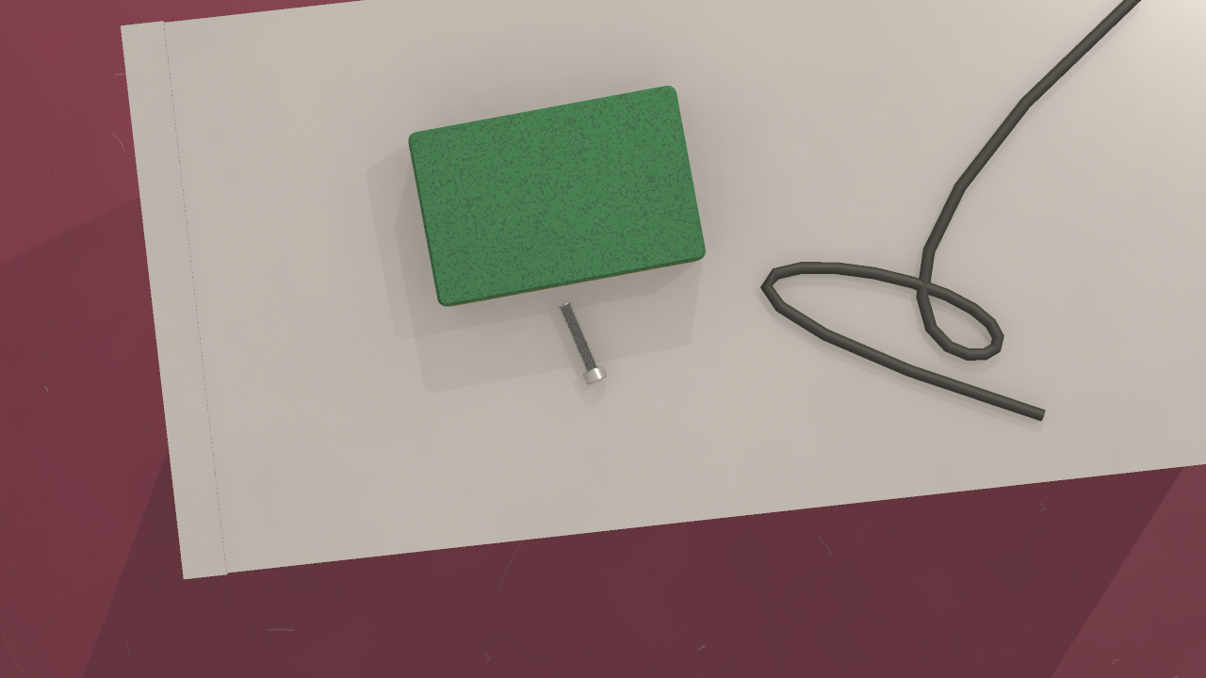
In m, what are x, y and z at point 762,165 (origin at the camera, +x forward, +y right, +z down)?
(0.792, 0.056, -0.061)

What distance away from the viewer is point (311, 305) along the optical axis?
31.20 inches

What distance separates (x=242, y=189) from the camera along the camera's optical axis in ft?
2.60

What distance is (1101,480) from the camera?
121.3cm

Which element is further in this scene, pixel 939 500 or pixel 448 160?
pixel 939 500

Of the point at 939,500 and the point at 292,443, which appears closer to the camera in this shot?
the point at 292,443

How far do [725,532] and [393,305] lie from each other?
1.501ft

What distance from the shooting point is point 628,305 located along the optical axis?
793 millimetres

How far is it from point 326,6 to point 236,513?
0.590 ft

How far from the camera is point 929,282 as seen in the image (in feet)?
2.59

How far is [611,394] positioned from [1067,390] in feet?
0.52

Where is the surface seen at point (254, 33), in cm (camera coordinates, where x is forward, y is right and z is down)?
(79.1, -12.1, -10.6)

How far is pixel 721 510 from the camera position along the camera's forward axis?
0.79 meters

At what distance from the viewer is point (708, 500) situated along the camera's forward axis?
793 millimetres

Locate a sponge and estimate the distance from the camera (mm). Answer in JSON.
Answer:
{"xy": [557, 196], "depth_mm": 768}

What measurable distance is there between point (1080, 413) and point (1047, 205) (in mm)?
73

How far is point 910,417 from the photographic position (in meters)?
0.79
